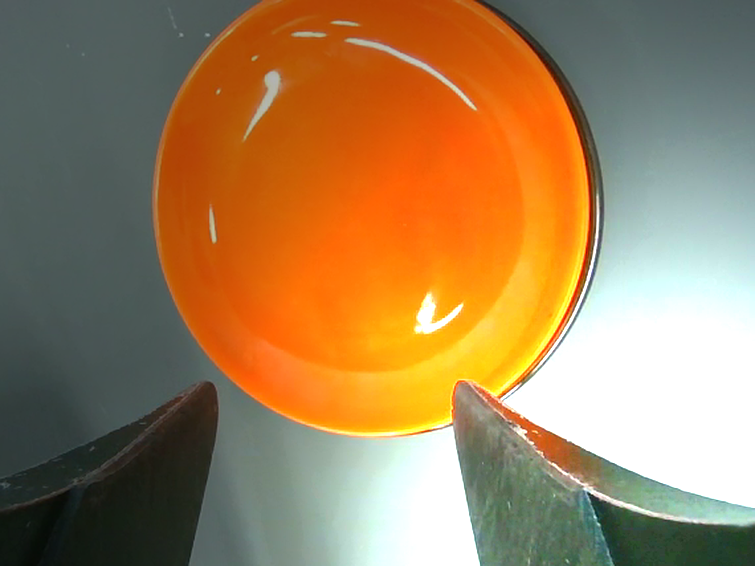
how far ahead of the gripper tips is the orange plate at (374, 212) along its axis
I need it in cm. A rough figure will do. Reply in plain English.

The axial distance from the jaws to the orange plate at (374, 212) is 7cm.

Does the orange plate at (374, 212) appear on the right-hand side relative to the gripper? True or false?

True

